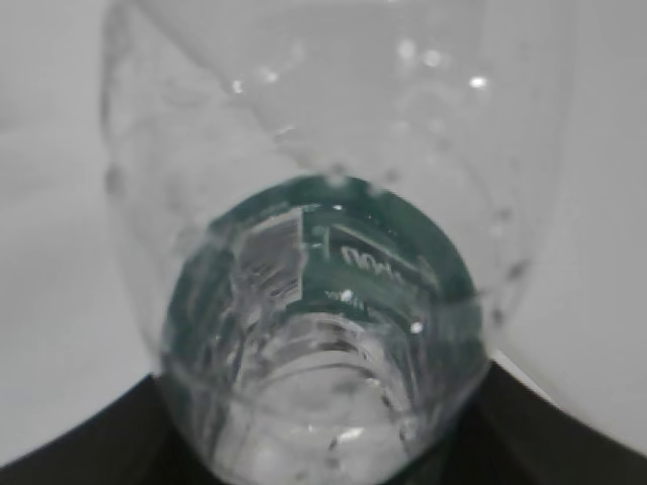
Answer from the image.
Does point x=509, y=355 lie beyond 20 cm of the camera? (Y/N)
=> Y.
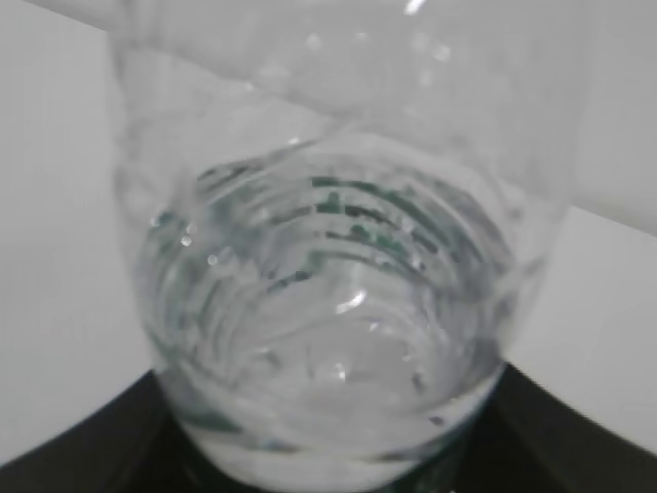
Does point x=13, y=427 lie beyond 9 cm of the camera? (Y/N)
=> Y.
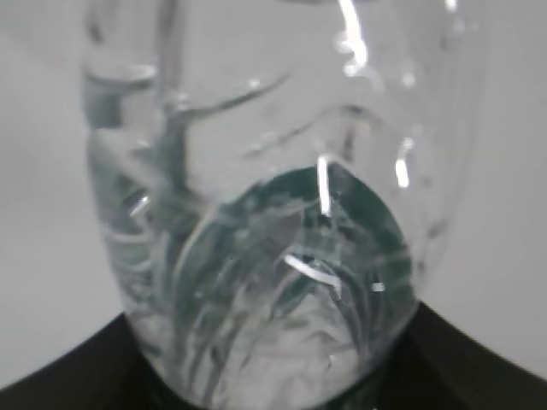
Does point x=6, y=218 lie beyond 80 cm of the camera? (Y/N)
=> N.
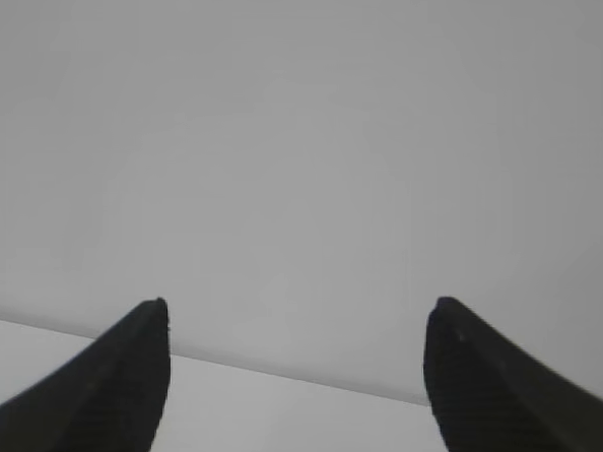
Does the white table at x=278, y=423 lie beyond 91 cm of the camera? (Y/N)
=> N.
